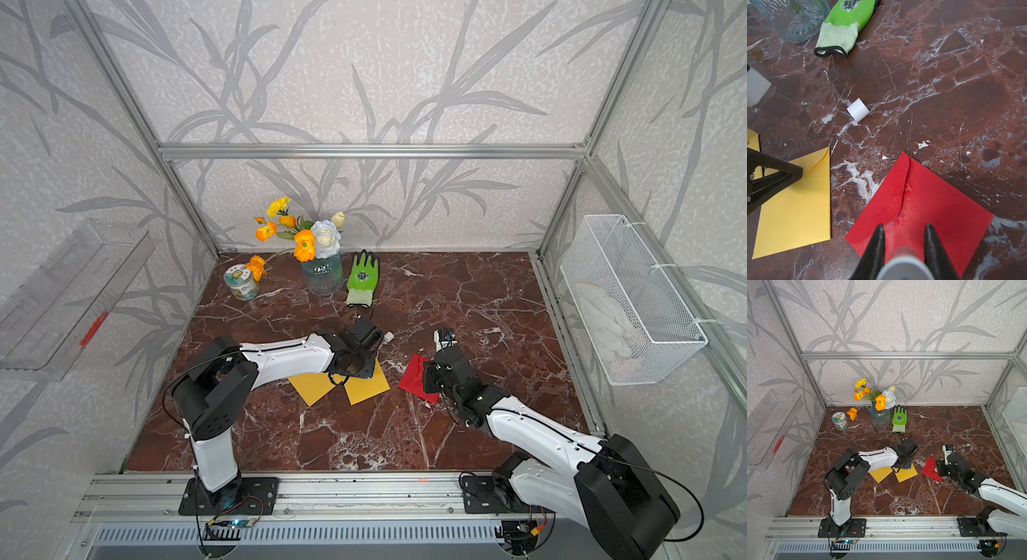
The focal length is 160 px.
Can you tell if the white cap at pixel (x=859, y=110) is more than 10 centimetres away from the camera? Yes
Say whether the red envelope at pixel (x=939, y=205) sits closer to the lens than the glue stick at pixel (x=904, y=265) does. No
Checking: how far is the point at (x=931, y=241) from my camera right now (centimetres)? 7.4
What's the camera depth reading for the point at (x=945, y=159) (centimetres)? 17.3
